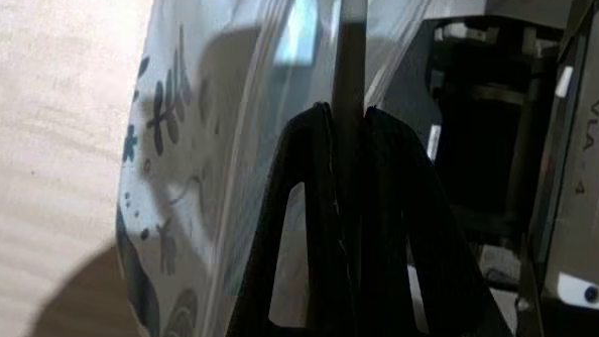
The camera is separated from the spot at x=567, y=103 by 0.439 m.
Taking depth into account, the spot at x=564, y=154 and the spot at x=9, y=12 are 0.348 m apart.
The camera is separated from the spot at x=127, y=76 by 0.251 m.
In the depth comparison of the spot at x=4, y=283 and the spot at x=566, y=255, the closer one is the spot at x=4, y=283.
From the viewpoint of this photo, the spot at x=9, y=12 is 0.245 m away.
